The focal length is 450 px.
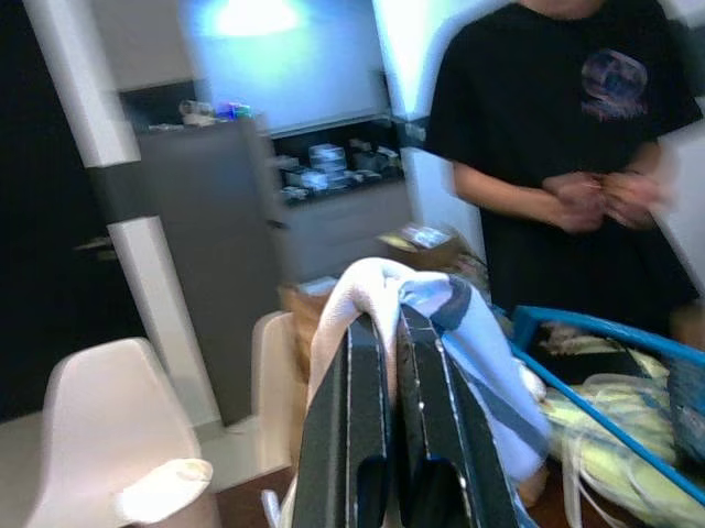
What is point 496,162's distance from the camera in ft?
2.886

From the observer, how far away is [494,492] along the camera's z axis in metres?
0.064

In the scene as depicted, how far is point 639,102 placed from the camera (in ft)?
2.677

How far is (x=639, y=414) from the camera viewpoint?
539 mm

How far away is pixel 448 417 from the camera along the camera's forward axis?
7.1 cm

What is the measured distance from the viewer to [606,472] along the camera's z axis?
1.587 ft

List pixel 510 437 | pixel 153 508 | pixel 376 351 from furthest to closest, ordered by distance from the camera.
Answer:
pixel 153 508
pixel 510 437
pixel 376 351

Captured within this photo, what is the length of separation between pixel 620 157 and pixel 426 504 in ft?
3.039

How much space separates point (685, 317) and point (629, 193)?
27.5cm

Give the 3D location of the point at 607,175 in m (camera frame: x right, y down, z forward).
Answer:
(0.465, -0.162, 0.818)

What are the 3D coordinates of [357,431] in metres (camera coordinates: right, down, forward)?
(0.000, 0.027, 0.071)

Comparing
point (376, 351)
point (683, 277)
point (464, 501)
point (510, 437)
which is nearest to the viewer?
point (464, 501)

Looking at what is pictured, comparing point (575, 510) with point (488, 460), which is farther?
point (575, 510)

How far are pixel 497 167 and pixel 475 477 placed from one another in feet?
2.909

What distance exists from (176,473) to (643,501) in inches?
19.35

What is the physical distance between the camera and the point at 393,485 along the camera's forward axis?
0.237 ft

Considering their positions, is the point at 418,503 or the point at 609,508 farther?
the point at 609,508

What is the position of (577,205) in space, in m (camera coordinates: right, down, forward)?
(0.386, -0.101, 0.772)

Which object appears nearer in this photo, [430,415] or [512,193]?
[430,415]

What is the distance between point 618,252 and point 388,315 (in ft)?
2.903

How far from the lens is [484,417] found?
7.4 cm

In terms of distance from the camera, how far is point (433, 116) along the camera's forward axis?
91.8cm

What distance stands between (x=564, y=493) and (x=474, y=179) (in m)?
0.589
